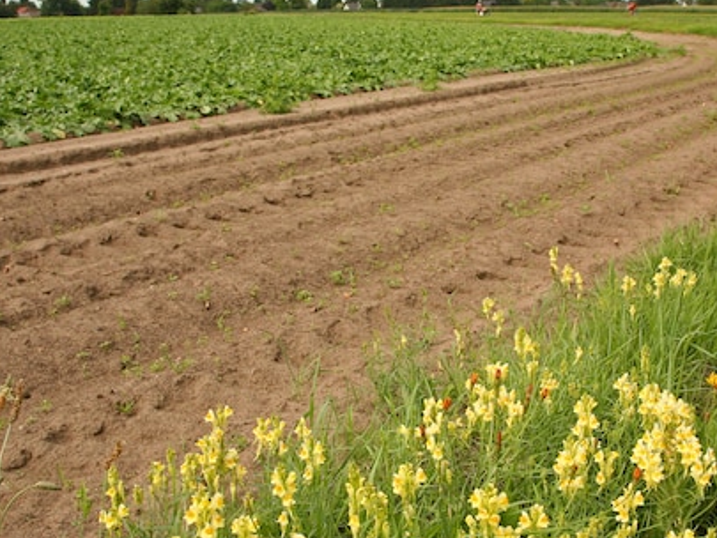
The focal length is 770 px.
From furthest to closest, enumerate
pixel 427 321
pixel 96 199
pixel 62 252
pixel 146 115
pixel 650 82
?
1. pixel 650 82
2. pixel 146 115
3. pixel 96 199
4. pixel 62 252
5. pixel 427 321

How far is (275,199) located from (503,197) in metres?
2.50

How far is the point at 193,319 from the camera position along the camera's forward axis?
5663 millimetres

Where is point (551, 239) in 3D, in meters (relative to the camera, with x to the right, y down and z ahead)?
(1.83, -0.28, 7.16)

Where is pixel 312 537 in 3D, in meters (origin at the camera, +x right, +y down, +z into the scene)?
(-0.17, 1.02, 2.96)

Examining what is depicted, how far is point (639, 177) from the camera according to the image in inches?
366

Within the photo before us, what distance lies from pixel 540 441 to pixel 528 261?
139 inches

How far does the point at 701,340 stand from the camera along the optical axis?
4.18 meters

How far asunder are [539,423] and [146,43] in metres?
28.3

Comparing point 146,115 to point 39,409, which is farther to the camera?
point 146,115

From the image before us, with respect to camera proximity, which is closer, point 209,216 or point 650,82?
point 209,216

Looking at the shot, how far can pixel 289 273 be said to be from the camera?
6421mm

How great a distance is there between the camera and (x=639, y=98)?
15.5 metres

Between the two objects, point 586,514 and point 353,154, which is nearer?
point 586,514

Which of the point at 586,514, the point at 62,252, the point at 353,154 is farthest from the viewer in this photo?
the point at 353,154

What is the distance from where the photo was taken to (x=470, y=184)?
900 cm

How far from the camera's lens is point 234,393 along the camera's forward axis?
4.73 m

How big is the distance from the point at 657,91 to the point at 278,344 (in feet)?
45.8

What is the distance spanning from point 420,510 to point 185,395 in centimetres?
215

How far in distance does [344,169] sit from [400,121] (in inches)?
133

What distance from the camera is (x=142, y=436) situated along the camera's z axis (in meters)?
4.33

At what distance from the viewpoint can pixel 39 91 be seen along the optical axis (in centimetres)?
1420

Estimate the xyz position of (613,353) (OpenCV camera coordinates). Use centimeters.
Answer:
(134, 44, 397)
